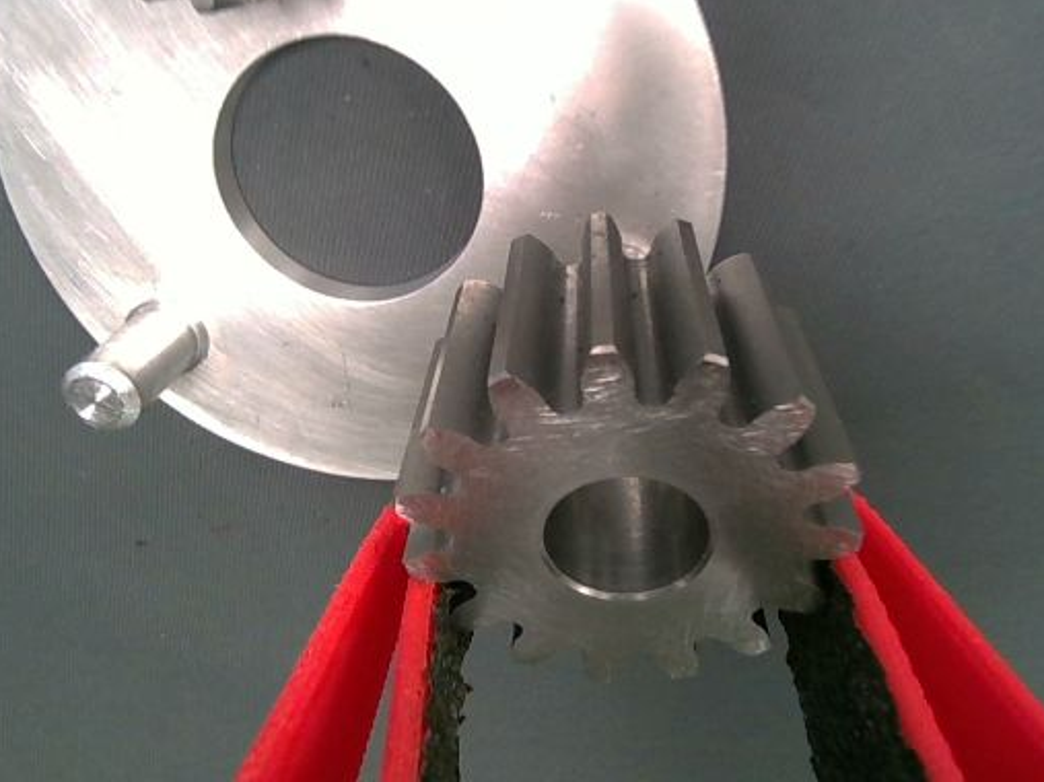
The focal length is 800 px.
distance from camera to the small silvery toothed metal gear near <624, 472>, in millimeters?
Around 68 mm.
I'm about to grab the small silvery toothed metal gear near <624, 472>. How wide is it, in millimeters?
Approximately 40 mm.
